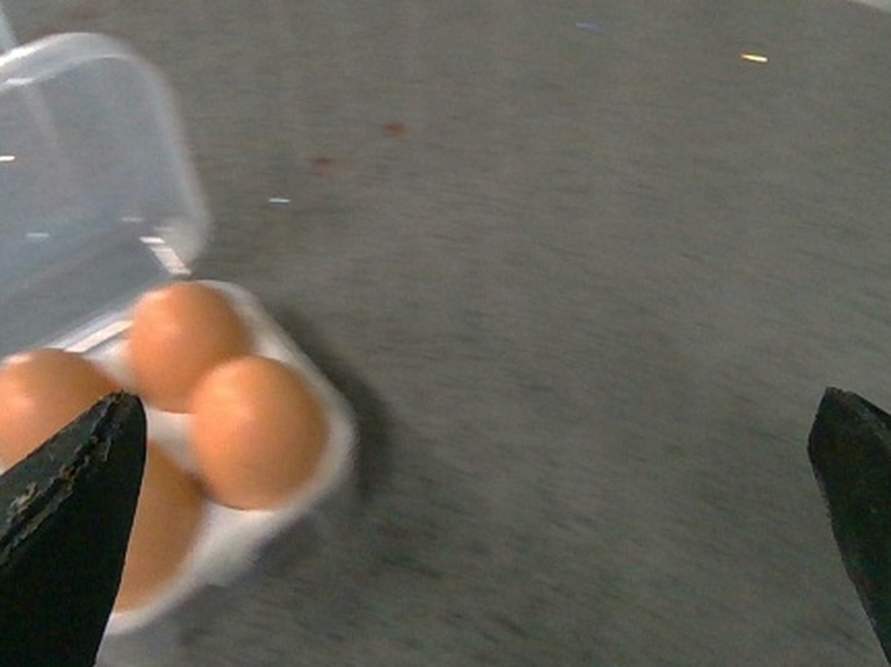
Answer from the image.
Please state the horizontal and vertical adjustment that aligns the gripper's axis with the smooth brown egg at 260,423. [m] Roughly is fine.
To line the gripper up with the smooth brown egg at 260,423 in its own frame, it should move 0.05m left and 0.09m down.
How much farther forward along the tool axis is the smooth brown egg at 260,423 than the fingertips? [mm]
To be level with the smooth brown egg at 260,423, the gripper must still advance 98mm.
